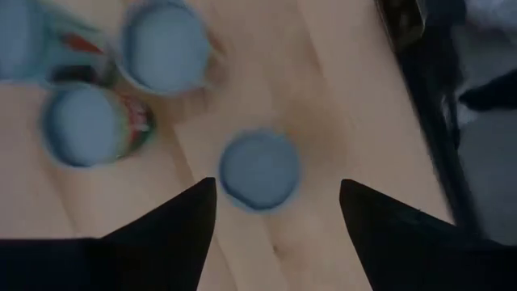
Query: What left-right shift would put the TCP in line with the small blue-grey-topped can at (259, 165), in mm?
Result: Left 11 millimetres.
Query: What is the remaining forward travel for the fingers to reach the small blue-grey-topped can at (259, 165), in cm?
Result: Approx. 9.1 centimetres.
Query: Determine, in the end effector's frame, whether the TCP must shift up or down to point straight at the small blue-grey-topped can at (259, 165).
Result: Down.
